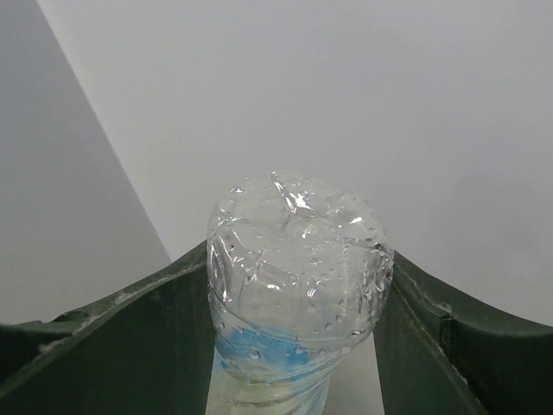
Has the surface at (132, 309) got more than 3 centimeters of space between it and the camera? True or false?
true
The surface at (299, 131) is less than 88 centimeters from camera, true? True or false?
true
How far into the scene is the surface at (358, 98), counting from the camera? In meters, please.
0.354 meters
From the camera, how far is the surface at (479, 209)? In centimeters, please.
33.7 centimeters
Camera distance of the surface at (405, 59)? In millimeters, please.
322 millimeters
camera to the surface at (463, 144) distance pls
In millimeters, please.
323 millimeters
